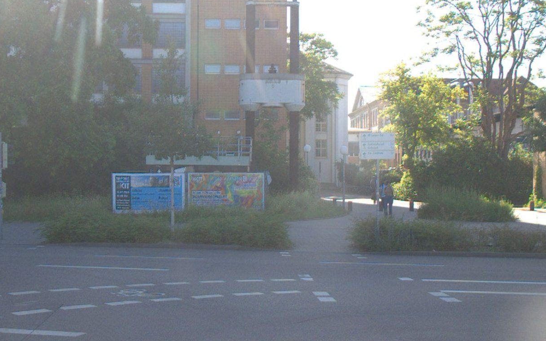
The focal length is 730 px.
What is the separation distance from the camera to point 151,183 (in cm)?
3233

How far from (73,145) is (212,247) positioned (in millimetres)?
15017

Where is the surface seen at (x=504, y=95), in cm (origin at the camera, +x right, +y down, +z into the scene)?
(1707, -524, 5455)

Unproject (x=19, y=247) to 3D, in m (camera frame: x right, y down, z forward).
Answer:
(-7.64, 2.22, 21.65)

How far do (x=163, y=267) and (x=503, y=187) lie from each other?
3993 cm

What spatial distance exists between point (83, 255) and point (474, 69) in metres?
44.0

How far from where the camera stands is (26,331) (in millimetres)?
8339

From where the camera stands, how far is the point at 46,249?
2104 cm

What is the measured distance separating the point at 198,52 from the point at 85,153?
91.7ft

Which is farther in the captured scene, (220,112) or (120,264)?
(220,112)

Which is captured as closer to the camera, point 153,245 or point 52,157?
point 153,245

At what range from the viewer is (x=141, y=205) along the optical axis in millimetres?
32411

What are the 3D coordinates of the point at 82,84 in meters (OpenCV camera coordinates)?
(-9.18, -3.97, 34.78)

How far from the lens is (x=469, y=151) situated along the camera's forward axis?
52.2 meters

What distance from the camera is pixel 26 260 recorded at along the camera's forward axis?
1767 centimetres

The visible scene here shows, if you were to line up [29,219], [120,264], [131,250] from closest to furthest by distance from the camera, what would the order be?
1. [120,264]
2. [131,250]
3. [29,219]

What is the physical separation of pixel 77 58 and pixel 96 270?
72.8 ft

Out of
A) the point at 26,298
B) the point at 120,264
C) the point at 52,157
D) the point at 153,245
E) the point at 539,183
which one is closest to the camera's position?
the point at 26,298

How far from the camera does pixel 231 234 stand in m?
22.1

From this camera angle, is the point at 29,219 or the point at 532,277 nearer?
the point at 532,277

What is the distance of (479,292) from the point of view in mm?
12210

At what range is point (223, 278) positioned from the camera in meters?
13.9

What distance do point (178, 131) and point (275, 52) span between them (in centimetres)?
3973
